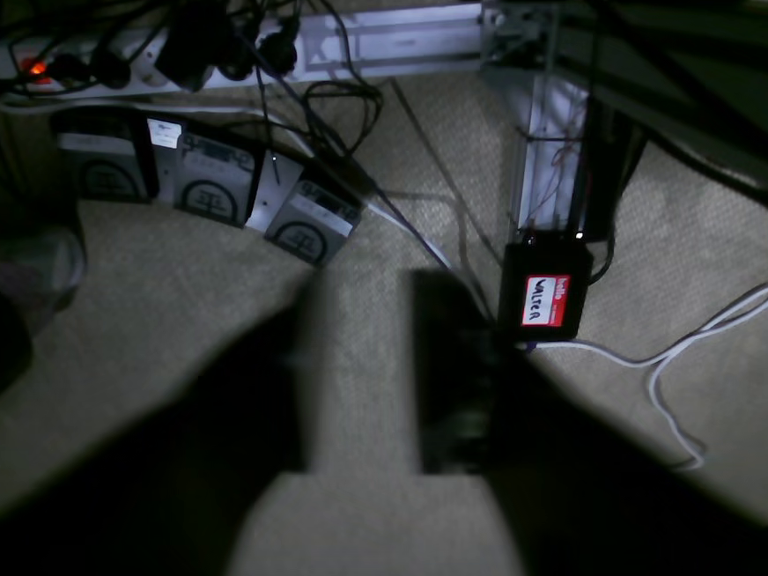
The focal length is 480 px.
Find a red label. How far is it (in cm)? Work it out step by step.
Pixel: (546, 299)
Edges: (523, 298), (567, 303)
Size in the image = √((567 - 523)² + (303 - 298)²) = 44 px
Physical size ≈ 5.6 cm
Depth = focal length · physical size / size in the image = 480 · 5.6 / 44 = 61.1 cm
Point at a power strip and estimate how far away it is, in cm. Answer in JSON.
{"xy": [149, 52], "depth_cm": 45.4}
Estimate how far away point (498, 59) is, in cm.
48.1
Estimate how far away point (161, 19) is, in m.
0.46
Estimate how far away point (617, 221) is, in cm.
66.2
